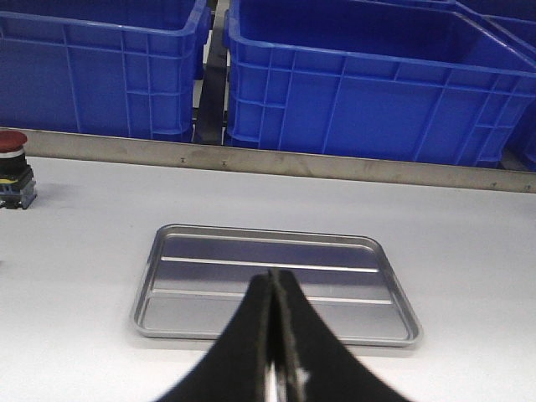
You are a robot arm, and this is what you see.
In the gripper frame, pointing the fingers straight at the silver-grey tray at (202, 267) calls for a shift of 2.6 inches to the left and 5.3 inches down.
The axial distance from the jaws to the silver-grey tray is 9.6 inches.
